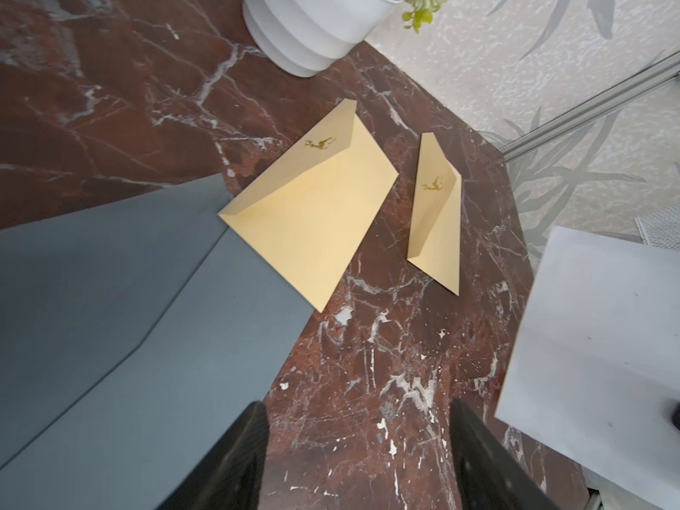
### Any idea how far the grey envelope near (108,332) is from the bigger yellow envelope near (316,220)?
approx. 16.5 cm

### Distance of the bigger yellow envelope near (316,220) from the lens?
approx. 27.3 cm

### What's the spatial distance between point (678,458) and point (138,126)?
approx. 41.8 cm

